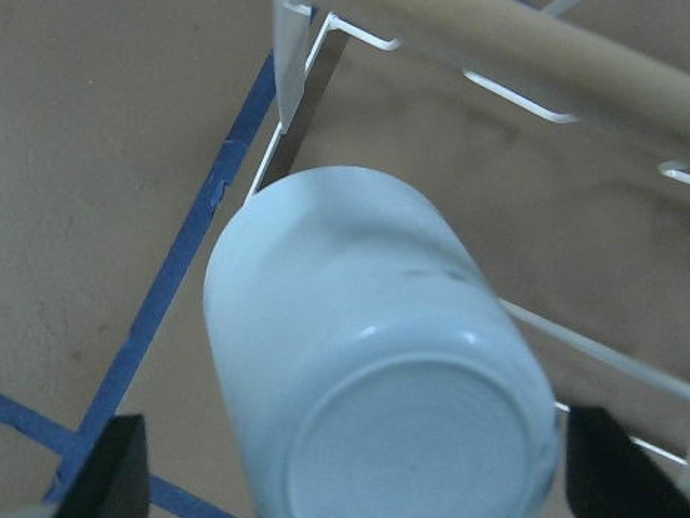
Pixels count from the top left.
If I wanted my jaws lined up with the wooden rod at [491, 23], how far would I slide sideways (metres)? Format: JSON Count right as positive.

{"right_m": 0.019}

